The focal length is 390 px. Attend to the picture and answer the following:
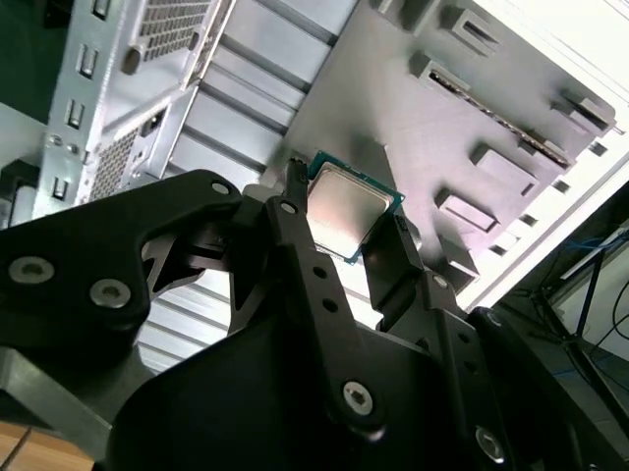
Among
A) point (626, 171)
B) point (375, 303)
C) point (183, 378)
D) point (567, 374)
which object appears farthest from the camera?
point (567, 374)

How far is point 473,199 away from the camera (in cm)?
34.4

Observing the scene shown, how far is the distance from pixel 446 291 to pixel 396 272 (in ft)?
0.077

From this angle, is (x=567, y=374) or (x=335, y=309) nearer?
(x=335, y=309)

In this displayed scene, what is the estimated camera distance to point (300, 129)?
0.319 meters

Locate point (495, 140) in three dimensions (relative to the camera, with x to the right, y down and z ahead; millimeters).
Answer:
(149, -76, 316)

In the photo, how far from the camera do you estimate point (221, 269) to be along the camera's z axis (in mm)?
110

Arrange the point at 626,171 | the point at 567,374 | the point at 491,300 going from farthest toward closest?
the point at 567,374 → the point at 491,300 → the point at 626,171

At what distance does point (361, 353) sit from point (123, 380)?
1.62 inches

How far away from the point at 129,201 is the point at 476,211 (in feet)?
1.028

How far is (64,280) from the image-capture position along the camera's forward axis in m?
0.063

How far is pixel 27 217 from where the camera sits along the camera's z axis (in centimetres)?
17.9

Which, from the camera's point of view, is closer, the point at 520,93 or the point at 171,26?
the point at 171,26

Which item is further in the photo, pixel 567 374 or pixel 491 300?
pixel 567 374

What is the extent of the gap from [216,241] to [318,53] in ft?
0.766

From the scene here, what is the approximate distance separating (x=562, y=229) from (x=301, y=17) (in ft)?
0.989

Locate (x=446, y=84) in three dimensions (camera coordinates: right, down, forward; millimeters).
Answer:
(94, -105, 273)

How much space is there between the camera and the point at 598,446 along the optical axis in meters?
0.082

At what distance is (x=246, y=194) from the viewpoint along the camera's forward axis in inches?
4.79

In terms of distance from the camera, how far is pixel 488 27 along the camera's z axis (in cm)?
25.7

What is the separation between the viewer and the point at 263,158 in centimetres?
33.9

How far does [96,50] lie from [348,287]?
32.2 cm

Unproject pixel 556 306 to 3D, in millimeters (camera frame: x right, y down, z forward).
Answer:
(833, 252, 1320)
